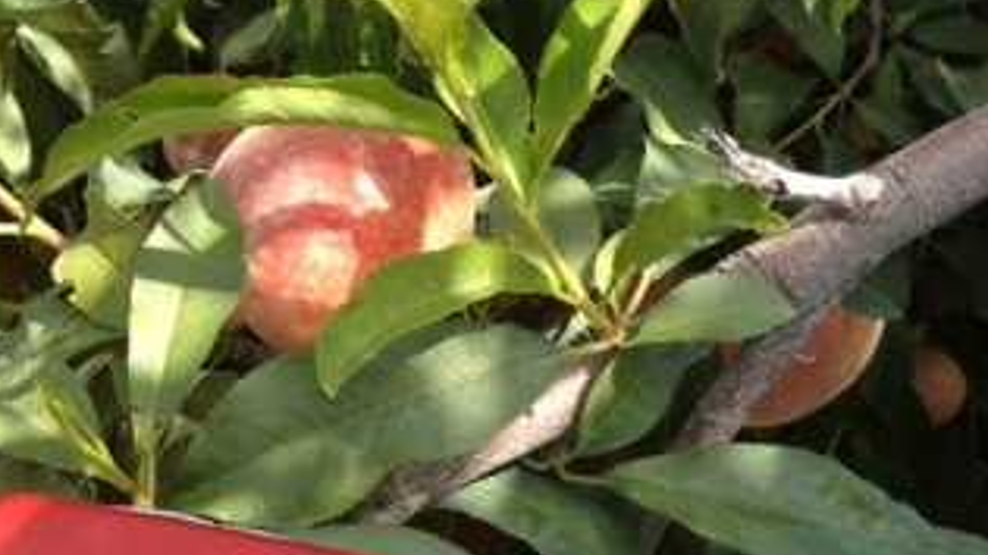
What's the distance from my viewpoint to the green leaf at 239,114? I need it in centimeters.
56.4 cm
